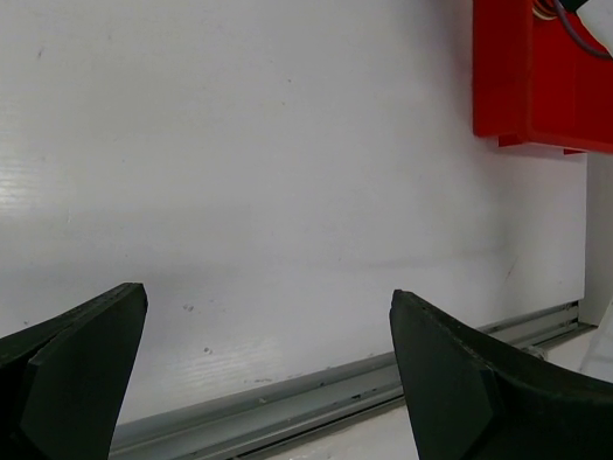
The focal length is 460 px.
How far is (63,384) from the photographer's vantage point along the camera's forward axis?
0.308 feet

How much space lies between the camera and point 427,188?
54.1 cm

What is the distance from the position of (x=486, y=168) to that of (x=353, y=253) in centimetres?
25.3

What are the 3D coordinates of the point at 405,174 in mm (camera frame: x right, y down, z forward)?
(110, -61, 519)

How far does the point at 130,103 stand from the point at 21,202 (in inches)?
4.12

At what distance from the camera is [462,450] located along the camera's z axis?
8.9 centimetres

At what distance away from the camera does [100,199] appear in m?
0.325

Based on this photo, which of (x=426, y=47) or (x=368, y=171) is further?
(x=426, y=47)

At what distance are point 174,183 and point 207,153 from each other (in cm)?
3.9

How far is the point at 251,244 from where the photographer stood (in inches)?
15.83

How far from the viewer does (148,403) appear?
34.9 centimetres

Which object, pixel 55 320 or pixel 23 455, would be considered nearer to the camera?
pixel 23 455

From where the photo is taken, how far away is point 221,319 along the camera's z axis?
38.5 cm

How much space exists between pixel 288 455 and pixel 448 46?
0.489 meters

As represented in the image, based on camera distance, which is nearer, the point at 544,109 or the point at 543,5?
the point at 543,5

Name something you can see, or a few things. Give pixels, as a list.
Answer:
- bin (538,71)

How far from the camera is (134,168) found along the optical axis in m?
0.340

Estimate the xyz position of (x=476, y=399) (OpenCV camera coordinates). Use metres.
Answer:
(0.030, 0.030, 0.082)
